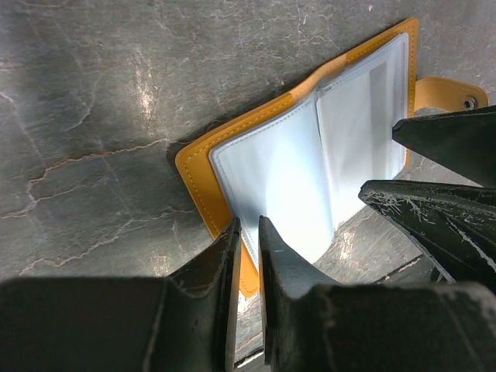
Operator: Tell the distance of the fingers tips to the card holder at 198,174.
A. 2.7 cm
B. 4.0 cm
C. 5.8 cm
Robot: B. 4.0 cm
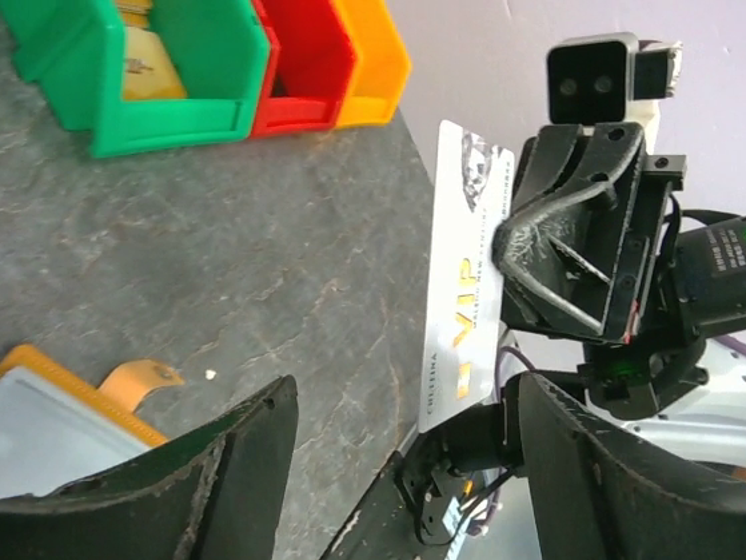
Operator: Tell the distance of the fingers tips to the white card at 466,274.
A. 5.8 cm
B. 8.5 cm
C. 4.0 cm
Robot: C. 4.0 cm
